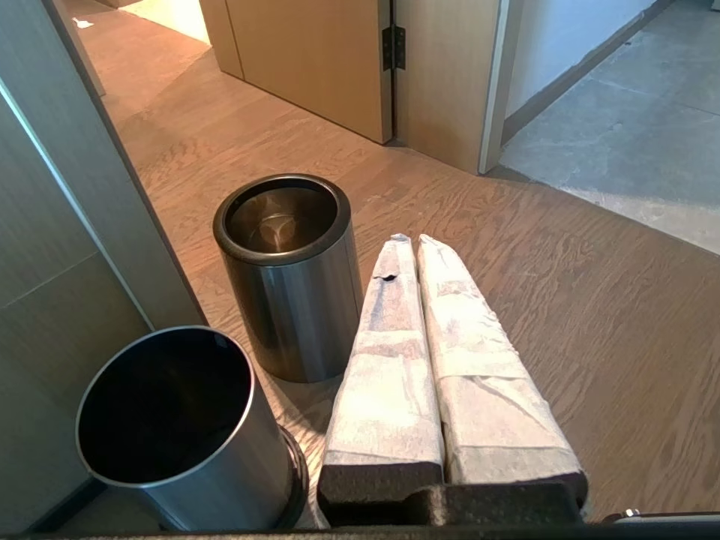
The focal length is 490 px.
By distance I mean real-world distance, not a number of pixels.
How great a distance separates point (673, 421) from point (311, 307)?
64.1 cm

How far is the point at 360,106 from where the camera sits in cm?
137.9

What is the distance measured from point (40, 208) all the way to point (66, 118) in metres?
0.10

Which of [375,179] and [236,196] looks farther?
[375,179]

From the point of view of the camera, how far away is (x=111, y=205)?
533 mm

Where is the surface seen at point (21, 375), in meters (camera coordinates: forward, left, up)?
(0.561, 0.388, -0.121)

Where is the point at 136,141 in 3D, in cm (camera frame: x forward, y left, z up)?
(150.5, 68.0, 39.1)

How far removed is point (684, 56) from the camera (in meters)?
1.70

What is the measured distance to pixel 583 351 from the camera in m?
0.91

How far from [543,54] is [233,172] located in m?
0.92

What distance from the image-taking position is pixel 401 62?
1.25 m

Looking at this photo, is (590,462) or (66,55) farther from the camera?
(590,462)

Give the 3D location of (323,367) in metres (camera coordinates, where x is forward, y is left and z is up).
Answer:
(0.860, 0.063, -0.175)

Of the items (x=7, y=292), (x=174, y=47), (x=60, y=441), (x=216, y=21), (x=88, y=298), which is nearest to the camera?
(x=7, y=292)

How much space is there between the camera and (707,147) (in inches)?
52.11

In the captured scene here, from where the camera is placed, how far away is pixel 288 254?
0.69 meters

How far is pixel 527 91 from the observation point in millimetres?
1370

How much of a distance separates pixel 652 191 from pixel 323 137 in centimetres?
90.6

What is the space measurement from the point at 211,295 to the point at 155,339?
463 millimetres

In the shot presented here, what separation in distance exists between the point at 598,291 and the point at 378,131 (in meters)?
0.74

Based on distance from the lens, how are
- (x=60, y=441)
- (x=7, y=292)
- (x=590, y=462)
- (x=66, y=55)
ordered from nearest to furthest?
(x=66, y=55) → (x=7, y=292) → (x=60, y=441) → (x=590, y=462)

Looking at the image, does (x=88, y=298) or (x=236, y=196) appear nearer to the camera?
(x=88, y=298)

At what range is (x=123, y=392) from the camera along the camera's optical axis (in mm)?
594
